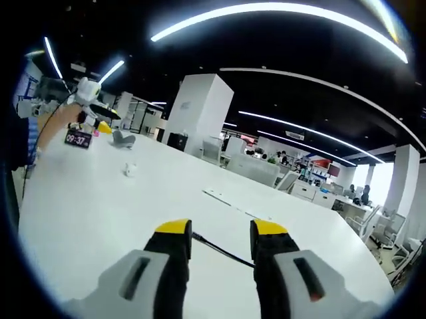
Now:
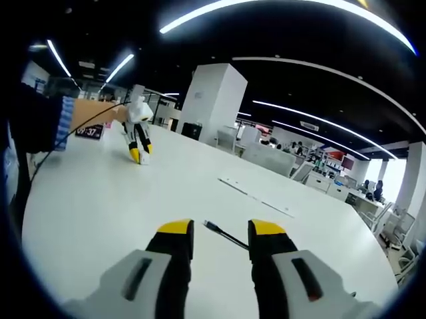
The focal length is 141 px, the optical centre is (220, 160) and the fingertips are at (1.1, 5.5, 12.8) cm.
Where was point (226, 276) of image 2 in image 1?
[214, 283]
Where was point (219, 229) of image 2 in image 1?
[204, 239]
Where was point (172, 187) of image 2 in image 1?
[158, 198]
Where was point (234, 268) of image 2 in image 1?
[222, 277]
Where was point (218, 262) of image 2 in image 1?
[205, 269]
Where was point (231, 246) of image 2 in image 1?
[217, 256]
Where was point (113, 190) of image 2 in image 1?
[102, 200]
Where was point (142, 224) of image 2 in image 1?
[131, 233]
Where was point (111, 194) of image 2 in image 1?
[100, 203]
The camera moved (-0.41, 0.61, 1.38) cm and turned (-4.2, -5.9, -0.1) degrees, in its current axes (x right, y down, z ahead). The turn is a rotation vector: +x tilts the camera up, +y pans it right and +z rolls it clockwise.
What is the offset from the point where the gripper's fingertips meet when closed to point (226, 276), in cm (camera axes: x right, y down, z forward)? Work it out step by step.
In image 1: (214, 283)
Lens distortion: too large to triangulate
Depth ≈ 14.0 cm
Right of the camera ≈ 0.9 cm
Down from the camera ≈ 15.5 cm
Offset = (right, down, depth) - fingertips = (0.9, 15.5, 14.0) - (1.1, 5.5, 12.8) = (-0.2, 10.0, 1.2) cm
Between the fingers? no
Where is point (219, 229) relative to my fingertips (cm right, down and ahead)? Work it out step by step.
In image 1: (204, 239)
Lens distortion: too large to triangulate
Depth ≈ 23.6 cm
Right of the camera ≈ -0.1 cm
Down from the camera ≈ 12.7 cm
Offset = (right, down, depth) - fingertips = (-0.1, 12.7, 23.6) - (1.1, 5.5, 12.8) = (-1.2, 7.2, 10.8) cm
Between the fingers? no
